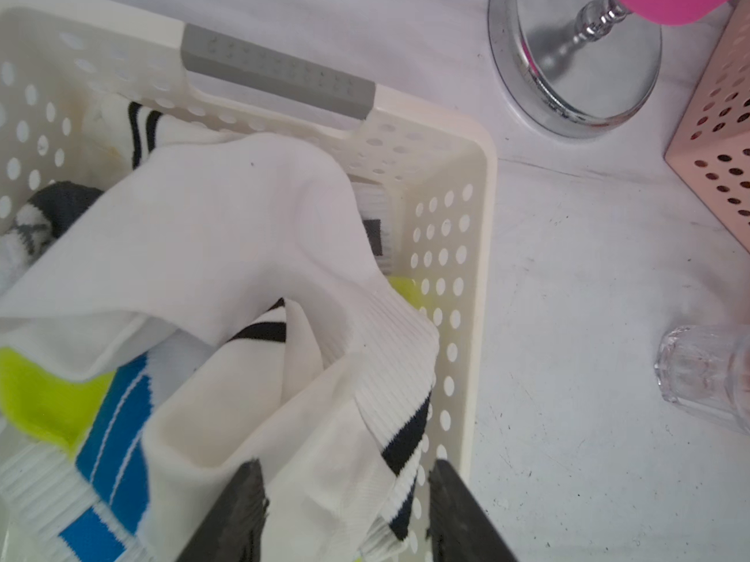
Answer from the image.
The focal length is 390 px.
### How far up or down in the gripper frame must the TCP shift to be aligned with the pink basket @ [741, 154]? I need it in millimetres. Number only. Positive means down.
-25

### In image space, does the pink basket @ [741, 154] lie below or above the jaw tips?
above

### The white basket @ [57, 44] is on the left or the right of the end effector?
left

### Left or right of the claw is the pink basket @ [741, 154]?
right

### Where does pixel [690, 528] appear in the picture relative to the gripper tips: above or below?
below

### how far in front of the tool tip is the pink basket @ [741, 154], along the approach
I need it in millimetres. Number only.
216

